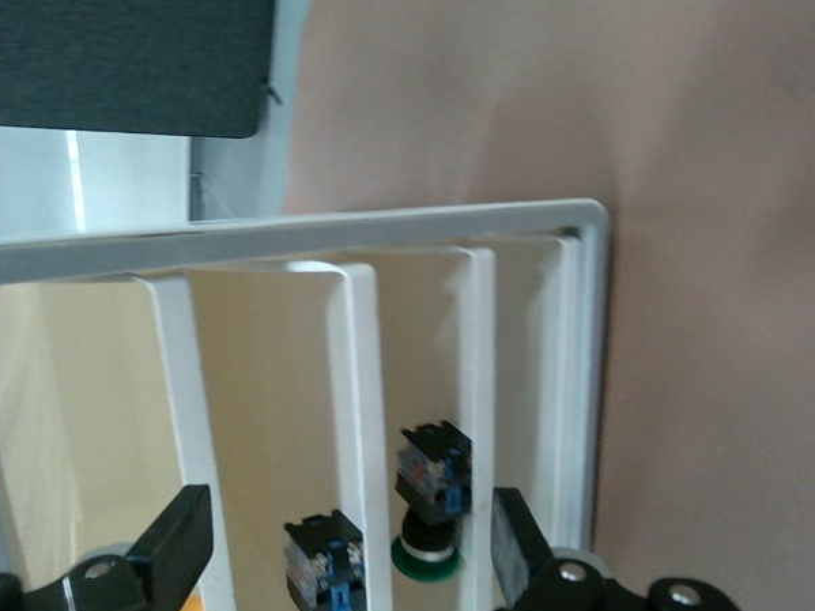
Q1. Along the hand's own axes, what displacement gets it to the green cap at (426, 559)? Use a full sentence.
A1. The hand-frame displacement from the fingertips to the green cap at (426, 559) is 3.2 cm to the right, 7.2 cm down and 10.5 cm forward.

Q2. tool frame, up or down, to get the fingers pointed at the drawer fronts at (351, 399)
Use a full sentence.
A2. In the gripper frame, pointing straight at the drawer fronts at (351, 399) requires the gripper to move up.

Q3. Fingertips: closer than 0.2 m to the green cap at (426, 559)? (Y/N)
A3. Y

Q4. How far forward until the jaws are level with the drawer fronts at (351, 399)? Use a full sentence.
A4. The drawer fronts at (351, 399) lies ahead of the gripper tips, along the gripper axis, by 5.3 cm.

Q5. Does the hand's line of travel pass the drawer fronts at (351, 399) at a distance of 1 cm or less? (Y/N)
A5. N

